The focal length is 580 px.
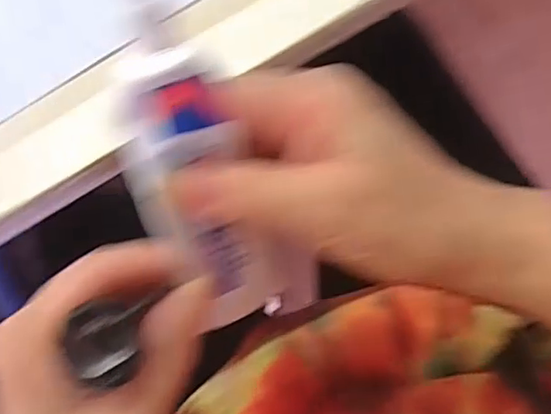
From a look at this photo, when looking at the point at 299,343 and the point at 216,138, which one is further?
the point at 299,343

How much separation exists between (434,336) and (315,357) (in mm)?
66

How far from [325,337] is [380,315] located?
34 mm

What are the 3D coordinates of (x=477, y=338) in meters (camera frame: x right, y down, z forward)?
(0.106, 0.069, 0.328)

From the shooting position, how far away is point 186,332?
0.207 m

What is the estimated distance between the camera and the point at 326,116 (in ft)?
0.634

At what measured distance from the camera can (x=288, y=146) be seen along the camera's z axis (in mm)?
194

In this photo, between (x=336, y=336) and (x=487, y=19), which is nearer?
(x=336, y=336)

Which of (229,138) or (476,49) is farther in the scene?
(476,49)

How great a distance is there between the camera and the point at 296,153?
0.641 ft

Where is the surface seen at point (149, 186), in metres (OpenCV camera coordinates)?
(-0.044, -0.007, 0.195)

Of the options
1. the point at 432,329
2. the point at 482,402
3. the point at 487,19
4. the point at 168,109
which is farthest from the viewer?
the point at 487,19

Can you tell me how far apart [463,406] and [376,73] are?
1.078 ft

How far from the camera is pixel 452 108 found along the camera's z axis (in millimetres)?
513

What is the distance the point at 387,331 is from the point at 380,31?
0.949 ft

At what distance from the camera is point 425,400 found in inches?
11.25

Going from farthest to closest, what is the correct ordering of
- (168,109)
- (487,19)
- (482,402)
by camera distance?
(487,19) > (482,402) > (168,109)

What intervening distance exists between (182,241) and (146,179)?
0.086 feet

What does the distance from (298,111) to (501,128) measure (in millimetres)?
969

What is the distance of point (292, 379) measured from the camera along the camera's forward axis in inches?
13.15

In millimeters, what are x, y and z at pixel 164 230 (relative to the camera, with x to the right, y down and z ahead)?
(-40, 8, 201)

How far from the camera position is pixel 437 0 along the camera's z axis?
1012 millimetres

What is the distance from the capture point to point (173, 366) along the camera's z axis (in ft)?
0.663
